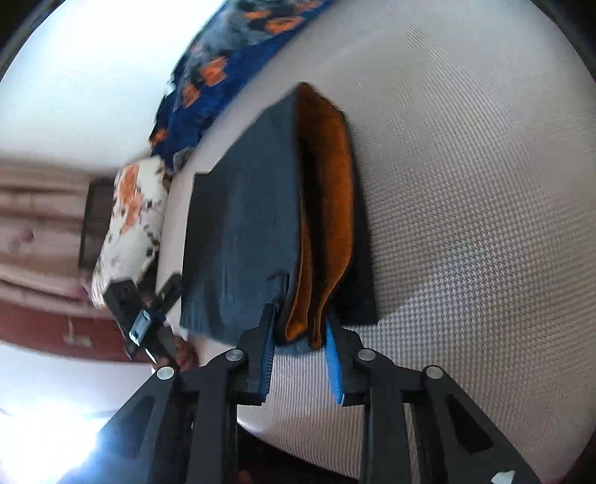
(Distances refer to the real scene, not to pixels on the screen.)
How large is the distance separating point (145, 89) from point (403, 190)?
78.9 cm

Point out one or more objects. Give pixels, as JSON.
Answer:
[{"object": "pants", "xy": [242, 223]}]

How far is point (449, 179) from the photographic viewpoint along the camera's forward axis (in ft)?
0.341

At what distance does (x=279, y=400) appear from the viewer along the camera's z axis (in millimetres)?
168

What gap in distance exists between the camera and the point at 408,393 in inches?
2.36

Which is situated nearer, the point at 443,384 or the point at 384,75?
the point at 443,384

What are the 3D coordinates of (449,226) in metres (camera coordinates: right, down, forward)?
(0.082, -0.015, 0.102)

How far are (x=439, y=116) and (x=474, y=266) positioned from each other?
0.097 metres

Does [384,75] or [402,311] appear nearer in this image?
[402,311]

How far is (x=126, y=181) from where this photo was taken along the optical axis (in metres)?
0.735

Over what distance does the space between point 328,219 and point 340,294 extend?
0.161ft

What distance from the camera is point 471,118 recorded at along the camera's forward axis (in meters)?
0.091

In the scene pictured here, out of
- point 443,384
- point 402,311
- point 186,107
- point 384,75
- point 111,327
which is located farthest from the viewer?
point 111,327

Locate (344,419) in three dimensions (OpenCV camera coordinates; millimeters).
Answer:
(32, 111, 123)

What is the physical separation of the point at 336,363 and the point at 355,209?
0.104 metres

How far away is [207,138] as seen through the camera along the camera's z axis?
0.477 m

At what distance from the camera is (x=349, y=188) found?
0.145 metres

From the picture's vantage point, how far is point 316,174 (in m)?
0.161
